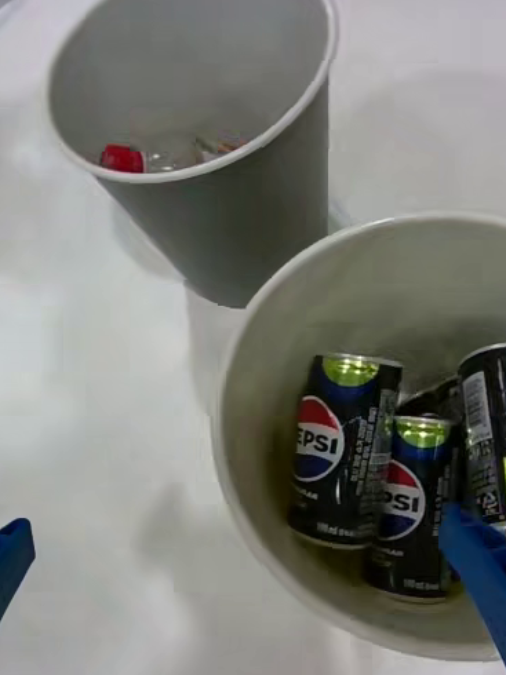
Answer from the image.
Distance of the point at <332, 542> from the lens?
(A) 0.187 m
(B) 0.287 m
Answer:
B
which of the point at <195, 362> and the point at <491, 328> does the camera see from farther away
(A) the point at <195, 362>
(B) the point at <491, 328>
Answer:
A
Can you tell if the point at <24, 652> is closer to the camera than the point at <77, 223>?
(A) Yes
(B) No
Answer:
A
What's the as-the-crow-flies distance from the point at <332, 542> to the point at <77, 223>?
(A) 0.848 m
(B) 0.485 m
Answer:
B
